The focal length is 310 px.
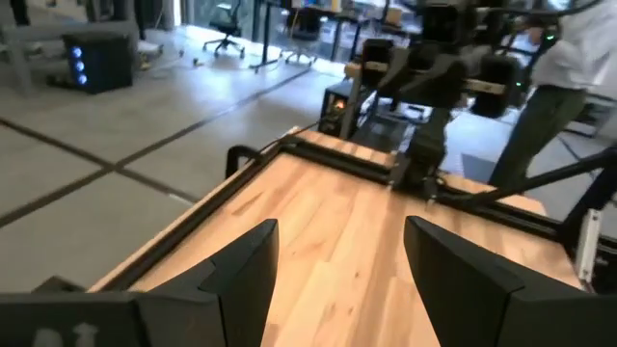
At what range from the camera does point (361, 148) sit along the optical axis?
979mm

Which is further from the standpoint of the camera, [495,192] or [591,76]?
[591,76]

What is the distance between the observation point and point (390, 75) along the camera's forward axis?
13.94 inches

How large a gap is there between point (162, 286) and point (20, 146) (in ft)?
8.892

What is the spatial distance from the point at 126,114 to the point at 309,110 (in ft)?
5.808

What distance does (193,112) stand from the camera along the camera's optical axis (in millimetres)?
2887

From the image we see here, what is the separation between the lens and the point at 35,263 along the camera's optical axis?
1331mm

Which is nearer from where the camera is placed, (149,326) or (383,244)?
(149,326)

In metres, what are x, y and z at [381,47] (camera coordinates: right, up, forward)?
(0.089, 0.165, 0.397)

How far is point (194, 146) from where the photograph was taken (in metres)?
2.393

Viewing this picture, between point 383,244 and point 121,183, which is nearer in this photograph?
point 383,244

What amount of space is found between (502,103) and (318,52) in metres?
4.567

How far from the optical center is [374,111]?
2.991m

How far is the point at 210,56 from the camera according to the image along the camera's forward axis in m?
4.515

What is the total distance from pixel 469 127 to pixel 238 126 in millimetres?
2931

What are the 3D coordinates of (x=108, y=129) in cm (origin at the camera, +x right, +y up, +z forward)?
(-156.0, 36.2, 237.9)

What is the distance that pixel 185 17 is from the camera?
4852mm
